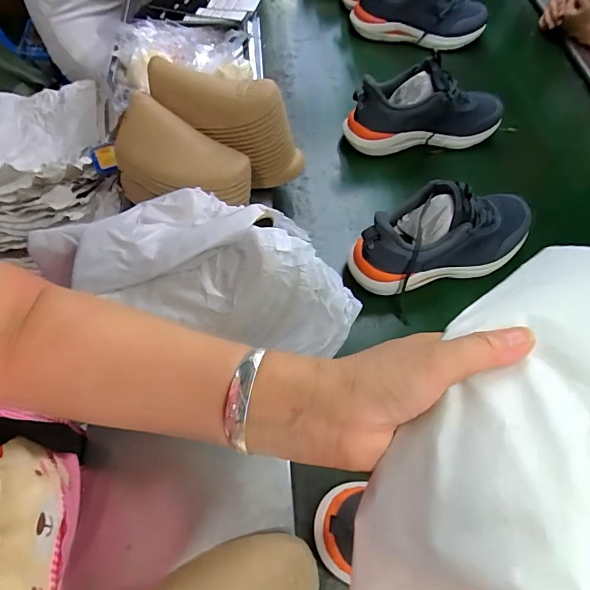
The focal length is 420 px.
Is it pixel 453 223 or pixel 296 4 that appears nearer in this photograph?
pixel 453 223

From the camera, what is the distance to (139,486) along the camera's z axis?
514mm

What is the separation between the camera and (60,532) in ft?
1.151

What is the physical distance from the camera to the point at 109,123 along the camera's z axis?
0.837m

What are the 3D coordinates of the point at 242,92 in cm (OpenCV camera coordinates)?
(-7.3, -28.3, 59.1)

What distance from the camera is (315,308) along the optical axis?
1.457 ft

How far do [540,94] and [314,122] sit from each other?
608mm

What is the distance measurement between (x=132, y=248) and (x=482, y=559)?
36.4cm

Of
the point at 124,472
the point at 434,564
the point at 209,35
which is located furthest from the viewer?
the point at 209,35

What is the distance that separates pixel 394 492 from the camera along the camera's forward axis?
206 mm

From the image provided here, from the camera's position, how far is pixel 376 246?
1.940 feet

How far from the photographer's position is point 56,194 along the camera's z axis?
28.22 inches

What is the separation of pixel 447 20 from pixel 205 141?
0.785 metres

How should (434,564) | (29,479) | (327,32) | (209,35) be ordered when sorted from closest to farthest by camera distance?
(434,564) → (29,479) → (209,35) → (327,32)

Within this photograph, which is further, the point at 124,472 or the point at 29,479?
the point at 124,472

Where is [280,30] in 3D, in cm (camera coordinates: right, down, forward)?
(-3.6, -65.6, 105.0)

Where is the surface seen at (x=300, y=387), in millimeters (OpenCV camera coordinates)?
(3, 48, 218)

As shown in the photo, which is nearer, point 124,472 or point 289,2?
point 124,472

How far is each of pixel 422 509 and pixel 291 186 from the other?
2.066 ft

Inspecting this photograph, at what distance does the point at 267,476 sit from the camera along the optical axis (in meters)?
0.504

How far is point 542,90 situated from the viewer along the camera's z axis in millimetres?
1085

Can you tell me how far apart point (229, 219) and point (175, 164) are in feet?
0.737
